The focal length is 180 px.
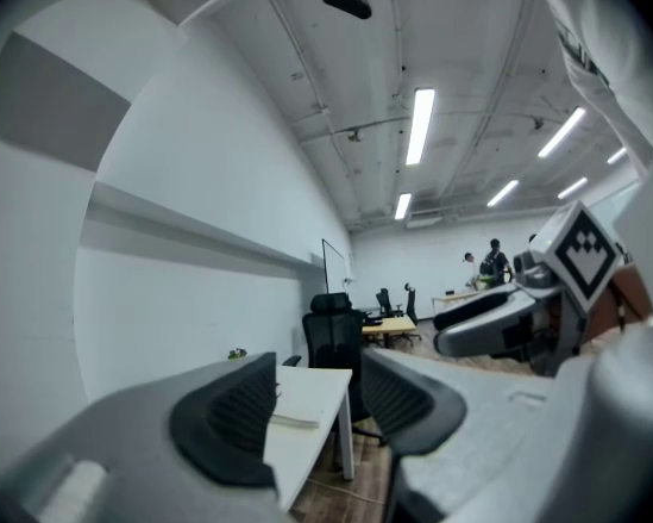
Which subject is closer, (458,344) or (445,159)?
(458,344)

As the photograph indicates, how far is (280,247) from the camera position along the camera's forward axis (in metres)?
1.17

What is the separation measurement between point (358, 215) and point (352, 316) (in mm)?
3128

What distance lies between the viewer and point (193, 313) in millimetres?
635

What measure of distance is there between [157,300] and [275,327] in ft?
2.77

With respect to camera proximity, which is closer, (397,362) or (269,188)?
(397,362)

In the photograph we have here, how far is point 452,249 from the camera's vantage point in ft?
13.91

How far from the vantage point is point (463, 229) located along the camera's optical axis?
168.32 inches

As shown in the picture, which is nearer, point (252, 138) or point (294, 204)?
point (252, 138)

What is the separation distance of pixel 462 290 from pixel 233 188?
5103 mm

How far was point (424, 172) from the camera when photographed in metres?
2.98

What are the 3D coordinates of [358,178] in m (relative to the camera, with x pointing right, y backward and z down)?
(0.571, -2.972, -1.445)

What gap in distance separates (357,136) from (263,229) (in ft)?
4.92

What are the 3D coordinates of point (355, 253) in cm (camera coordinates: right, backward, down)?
(76.1, -477.2, -22.2)

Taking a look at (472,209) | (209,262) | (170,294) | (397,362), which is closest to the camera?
(397,362)

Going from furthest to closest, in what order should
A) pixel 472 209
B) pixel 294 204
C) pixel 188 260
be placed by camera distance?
pixel 472 209 → pixel 294 204 → pixel 188 260

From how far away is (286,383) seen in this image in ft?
2.28

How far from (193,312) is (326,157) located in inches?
95.22

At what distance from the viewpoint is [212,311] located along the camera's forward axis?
735 mm

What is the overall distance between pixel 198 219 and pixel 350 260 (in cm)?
380.7

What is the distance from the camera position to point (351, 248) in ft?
15.71

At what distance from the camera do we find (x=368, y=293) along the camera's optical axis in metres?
4.47

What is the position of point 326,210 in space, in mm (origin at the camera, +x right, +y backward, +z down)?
(6, -2733, -794)
